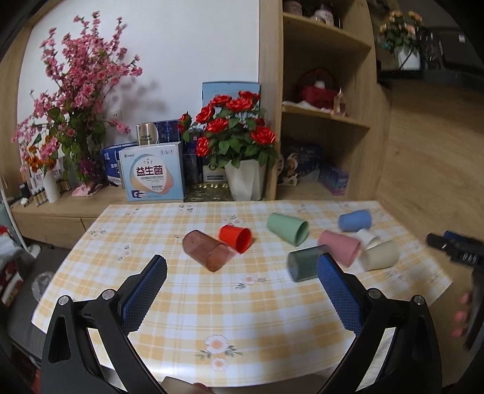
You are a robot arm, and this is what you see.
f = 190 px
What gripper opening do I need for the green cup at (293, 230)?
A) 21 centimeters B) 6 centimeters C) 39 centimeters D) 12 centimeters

B)

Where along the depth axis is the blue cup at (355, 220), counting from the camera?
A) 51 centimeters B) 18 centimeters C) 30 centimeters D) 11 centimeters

A)

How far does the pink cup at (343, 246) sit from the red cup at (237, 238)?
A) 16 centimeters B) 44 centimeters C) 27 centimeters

C)

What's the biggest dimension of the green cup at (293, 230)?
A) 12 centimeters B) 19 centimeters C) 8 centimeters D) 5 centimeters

A)

